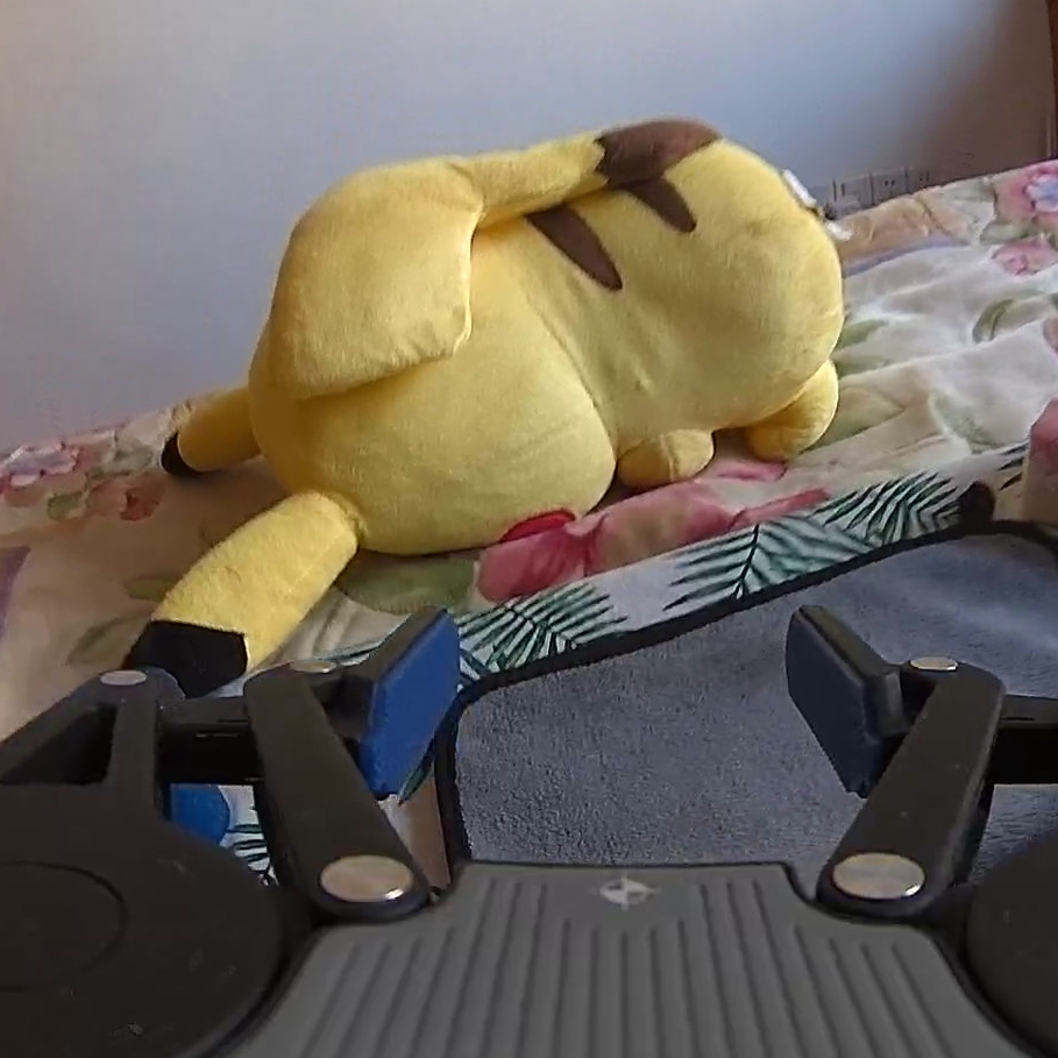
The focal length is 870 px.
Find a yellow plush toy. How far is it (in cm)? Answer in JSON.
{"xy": [494, 334], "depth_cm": 48.4}
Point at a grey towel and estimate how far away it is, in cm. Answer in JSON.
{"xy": [675, 748], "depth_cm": 32.3}
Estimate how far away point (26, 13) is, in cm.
109.7
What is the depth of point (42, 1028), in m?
0.04
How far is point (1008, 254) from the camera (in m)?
0.78
